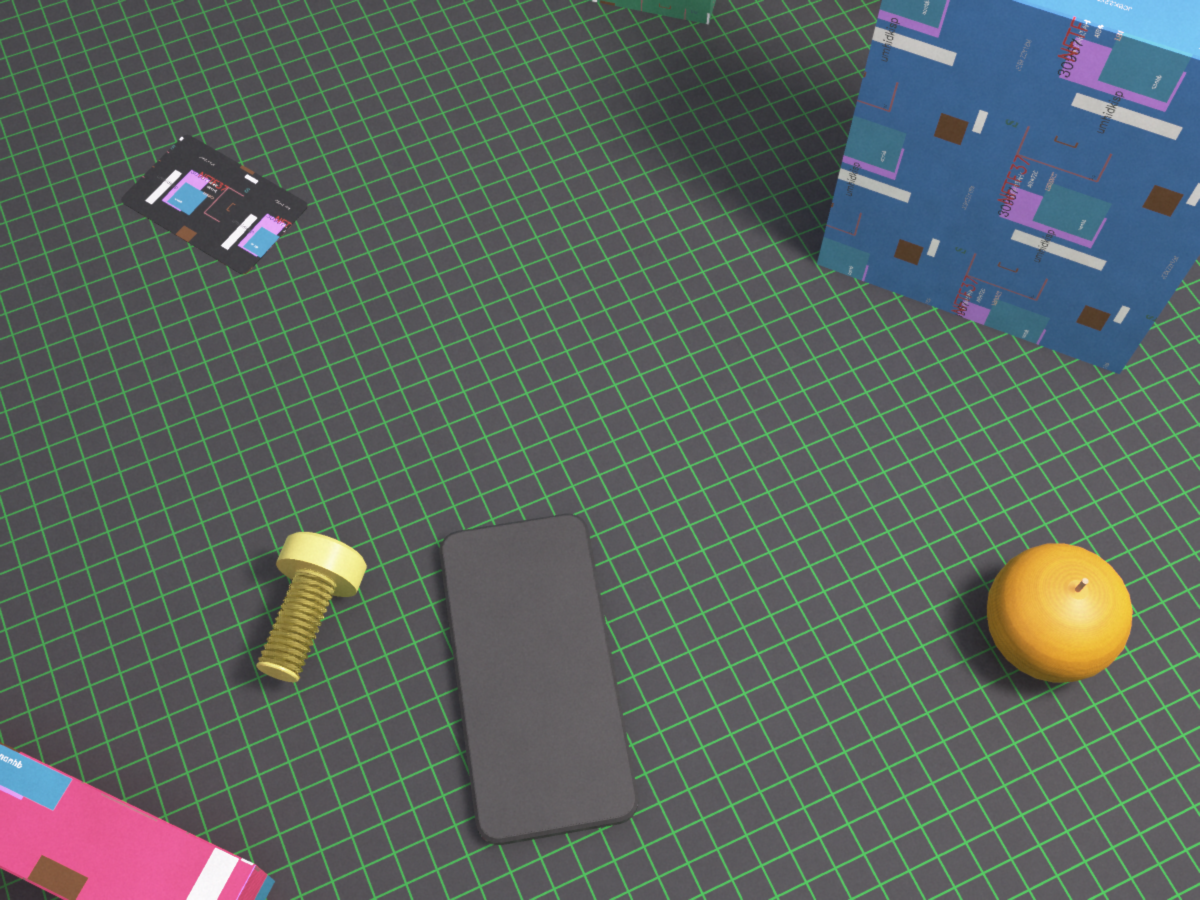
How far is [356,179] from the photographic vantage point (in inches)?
29.64

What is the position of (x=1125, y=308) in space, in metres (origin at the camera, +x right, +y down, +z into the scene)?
(0.245, -0.066, 0.656)

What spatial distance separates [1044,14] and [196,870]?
46.6 centimetres

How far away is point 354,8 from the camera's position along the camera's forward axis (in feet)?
2.648

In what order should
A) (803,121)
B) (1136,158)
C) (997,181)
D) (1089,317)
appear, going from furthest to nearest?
(803,121) > (1089,317) > (997,181) > (1136,158)

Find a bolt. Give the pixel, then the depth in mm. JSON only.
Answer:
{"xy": [307, 598], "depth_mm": 619}

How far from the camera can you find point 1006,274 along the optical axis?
2.203ft

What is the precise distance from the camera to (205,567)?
0.653 meters

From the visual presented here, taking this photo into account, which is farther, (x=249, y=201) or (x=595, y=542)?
(x=249, y=201)

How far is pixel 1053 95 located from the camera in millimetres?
566

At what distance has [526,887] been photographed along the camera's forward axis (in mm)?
590

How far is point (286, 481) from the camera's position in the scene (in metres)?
0.673

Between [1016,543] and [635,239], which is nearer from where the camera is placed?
[1016,543]

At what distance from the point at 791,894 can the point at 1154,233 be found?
0.322 m

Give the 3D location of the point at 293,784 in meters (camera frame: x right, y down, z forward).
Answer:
(-0.132, 0.145, 0.609)

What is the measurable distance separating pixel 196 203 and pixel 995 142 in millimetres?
408

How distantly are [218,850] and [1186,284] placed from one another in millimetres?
540

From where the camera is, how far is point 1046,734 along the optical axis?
61.9 centimetres
